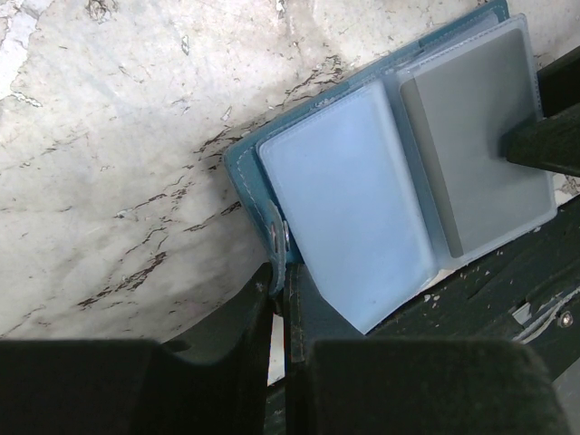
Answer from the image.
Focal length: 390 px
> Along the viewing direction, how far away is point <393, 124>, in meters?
0.158 meters
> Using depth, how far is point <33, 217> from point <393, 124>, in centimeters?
12.9 centimeters
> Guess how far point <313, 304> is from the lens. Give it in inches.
3.9 inches
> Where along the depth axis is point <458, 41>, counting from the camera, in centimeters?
16.4 centimeters
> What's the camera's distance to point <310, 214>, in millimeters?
143 millimeters
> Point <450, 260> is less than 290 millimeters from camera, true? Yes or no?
Yes
